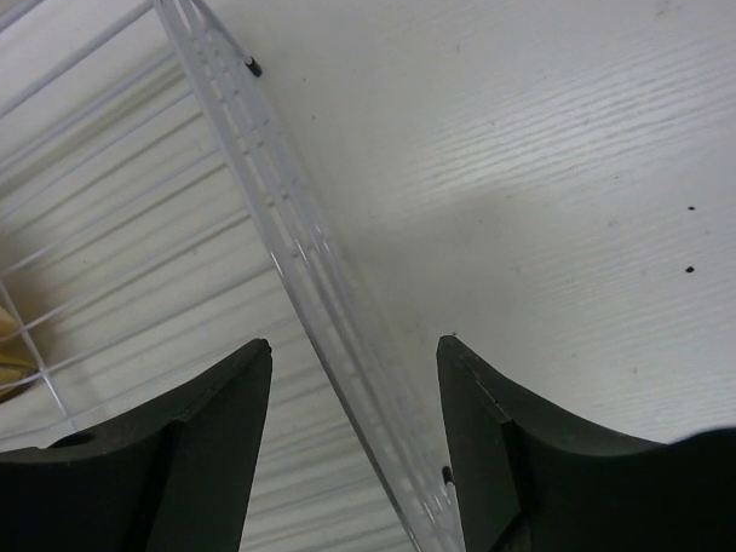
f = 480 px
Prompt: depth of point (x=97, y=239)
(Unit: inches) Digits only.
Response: 11.0

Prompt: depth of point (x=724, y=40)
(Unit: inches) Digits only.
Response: 7.9

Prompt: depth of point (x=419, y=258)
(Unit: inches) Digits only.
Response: 9.5

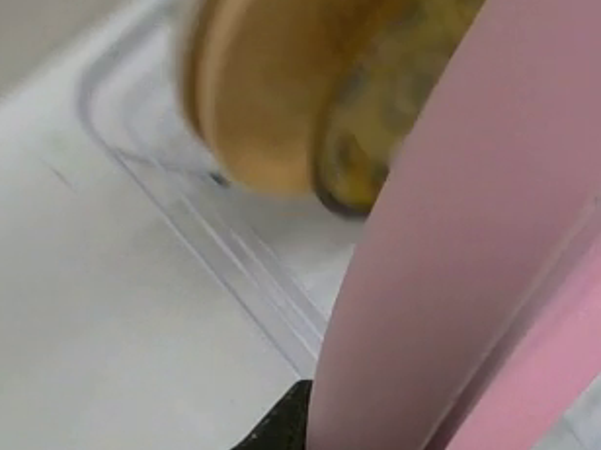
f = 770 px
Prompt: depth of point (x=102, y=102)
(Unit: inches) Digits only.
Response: 19.4

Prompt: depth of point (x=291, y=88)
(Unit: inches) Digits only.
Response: 13.1

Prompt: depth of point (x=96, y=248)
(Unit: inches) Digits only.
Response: 18.8

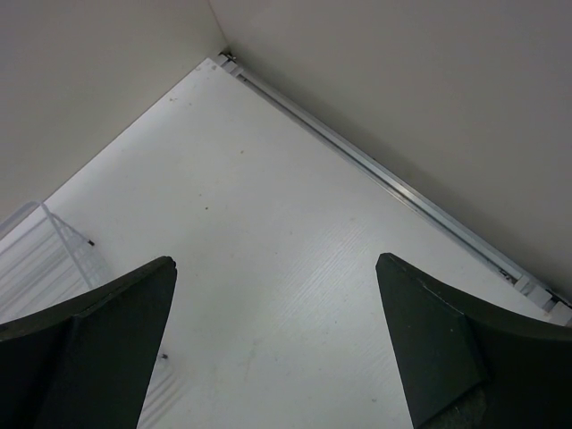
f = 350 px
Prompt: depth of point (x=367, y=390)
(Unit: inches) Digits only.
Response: 16.9

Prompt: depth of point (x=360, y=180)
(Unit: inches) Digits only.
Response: 21.0

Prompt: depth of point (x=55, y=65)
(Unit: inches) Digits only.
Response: 20.2

